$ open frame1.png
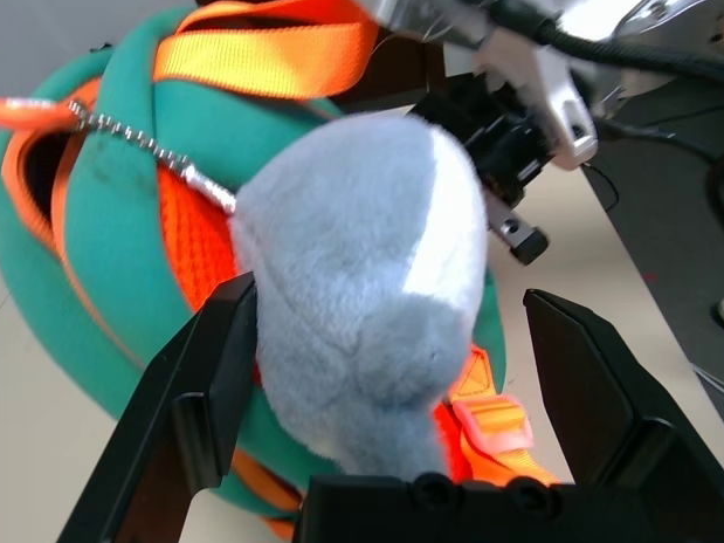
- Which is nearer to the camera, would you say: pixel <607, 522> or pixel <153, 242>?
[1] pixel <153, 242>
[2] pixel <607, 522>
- [2] pixel <607, 522>
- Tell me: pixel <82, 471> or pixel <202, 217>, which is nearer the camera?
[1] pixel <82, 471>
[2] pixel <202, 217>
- [2] pixel <202, 217>
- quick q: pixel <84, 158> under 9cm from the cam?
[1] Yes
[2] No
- [2] No
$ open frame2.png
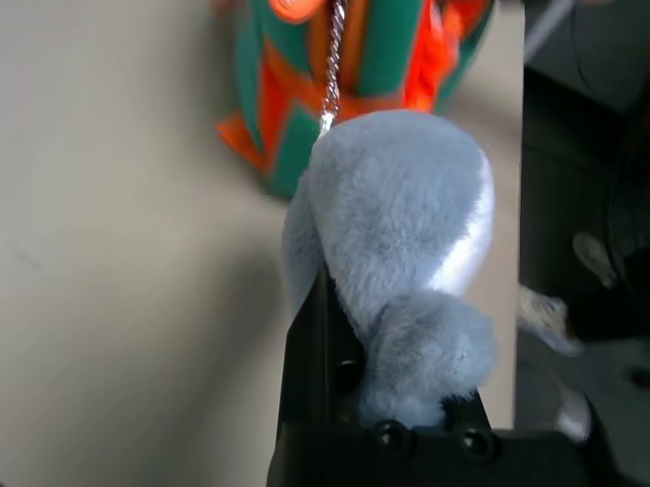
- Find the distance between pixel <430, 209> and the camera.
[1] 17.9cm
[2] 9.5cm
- [2] 9.5cm
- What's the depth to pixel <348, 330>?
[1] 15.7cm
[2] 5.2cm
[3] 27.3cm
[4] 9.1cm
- [4] 9.1cm
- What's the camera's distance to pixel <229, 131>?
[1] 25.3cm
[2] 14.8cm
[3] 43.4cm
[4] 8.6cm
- [1] 25.3cm
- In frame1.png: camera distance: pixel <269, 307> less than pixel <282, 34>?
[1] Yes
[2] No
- [1] Yes
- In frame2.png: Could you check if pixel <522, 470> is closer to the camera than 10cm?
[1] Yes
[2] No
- [1] Yes
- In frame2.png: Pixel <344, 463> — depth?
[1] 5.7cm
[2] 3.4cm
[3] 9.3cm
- [1] 5.7cm
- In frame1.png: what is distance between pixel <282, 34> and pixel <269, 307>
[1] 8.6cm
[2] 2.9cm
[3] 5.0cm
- [1] 8.6cm
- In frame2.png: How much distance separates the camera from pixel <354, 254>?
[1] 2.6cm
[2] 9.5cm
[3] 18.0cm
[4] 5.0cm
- [2] 9.5cm
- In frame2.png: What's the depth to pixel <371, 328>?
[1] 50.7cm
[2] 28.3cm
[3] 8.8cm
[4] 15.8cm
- [3] 8.8cm
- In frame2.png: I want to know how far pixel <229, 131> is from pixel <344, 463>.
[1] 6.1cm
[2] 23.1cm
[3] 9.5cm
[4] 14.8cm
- [2] 23.1cm
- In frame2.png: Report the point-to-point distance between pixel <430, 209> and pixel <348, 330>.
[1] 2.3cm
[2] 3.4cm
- [2] 3.4cm
